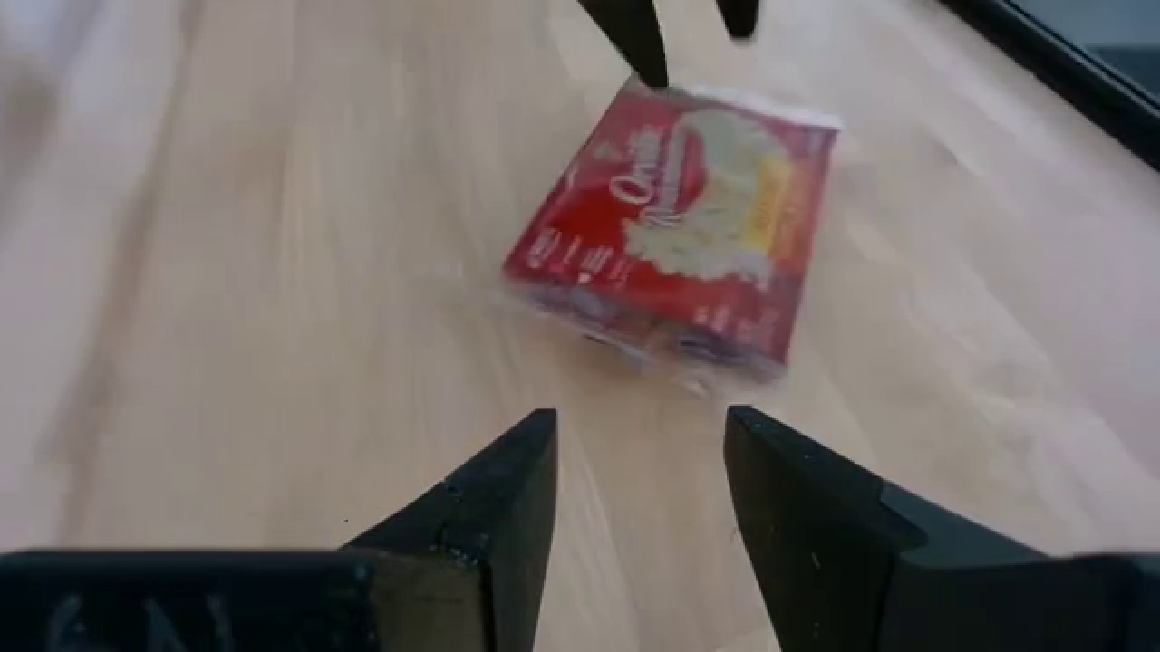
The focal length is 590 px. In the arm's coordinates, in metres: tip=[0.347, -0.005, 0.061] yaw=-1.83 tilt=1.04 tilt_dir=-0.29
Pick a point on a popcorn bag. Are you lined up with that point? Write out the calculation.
Popcorn bag: pixel (658, 254)
Where the gripper would land if it went straight down: (604, 557)
Offset right in the image ≈ 0.020 m
Offset up in the image ≈ 0.104 m
Image right, in the arm's axes = (cos(yaw), sin(yaw)) = (cos(-1.83), sin(-1.83)) = (-0.256, -0.967)
Image up, in the arm's axes = (-sin(yaw), cos(yaw)) = (0.967, -0.256)
Move = offset right × image right + offset up × image up = 0.020 × (-0.256, -0.967) + 0.104 × (0.967, -0.256) = (0.095, -0.046) m
New position = tip + move = (0.347, -0.005) + (0.095, -0.046) = (0.442, -0.051) m
Distance to move = √(0.095² + (-0.046)²) = 0.106 m
Lined up (within 0.02 m)? 0.106 ≥ 0.02, so no
